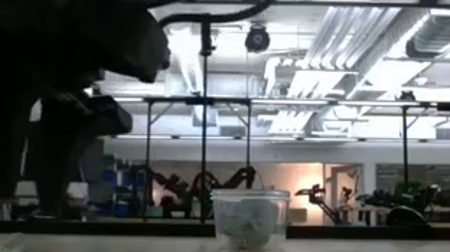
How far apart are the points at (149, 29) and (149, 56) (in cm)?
1.8
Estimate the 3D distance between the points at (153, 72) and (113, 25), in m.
0.041
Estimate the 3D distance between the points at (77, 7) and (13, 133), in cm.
9.1
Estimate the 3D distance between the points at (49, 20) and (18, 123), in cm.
7.1
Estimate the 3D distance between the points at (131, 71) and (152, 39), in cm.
3.2
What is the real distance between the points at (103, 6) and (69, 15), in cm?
2.2
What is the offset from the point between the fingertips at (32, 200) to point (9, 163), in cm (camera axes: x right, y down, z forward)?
-0.2, -2.3, -2.8
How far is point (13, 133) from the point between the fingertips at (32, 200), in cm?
5.0
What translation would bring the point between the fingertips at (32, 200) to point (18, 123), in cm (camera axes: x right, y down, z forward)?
0.3, -4.7, -2.6
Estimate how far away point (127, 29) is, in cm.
28.6
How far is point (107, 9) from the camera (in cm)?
29.3
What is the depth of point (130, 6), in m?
0.290
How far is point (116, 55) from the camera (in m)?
0.303
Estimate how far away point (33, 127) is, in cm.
34.9
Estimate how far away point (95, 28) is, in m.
0.291
